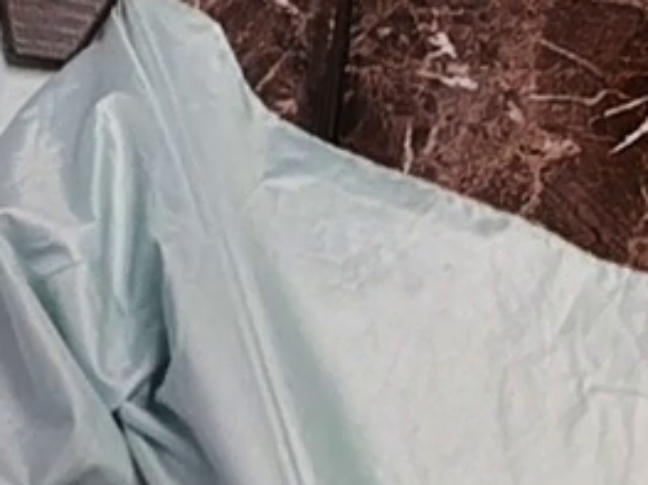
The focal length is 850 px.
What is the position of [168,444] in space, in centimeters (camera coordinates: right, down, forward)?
(-2.1, 2.7, 11.2)

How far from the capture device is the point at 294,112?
371 mm

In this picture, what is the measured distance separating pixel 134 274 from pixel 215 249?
1.3cm

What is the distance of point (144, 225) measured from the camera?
131 mm

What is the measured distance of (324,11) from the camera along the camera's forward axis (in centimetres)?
41.7

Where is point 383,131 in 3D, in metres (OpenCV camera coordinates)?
(0.025, -0.048, 0.360)

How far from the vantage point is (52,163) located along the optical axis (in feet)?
0.457

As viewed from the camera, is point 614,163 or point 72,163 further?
point 614,163

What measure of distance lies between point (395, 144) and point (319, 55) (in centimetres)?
6.9

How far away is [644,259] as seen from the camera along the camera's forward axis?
308 mm

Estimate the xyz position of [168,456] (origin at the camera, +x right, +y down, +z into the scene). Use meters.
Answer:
(-0.021, 0.029, 0.111)

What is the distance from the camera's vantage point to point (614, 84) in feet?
1.220

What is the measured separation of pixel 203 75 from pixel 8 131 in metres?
0.039

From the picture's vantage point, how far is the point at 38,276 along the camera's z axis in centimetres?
12.5

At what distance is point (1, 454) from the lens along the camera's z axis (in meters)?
0.117

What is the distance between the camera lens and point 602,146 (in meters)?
0.348

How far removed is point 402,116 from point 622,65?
0.369ft

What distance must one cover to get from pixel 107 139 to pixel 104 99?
0.010m

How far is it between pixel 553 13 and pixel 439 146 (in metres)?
0.114
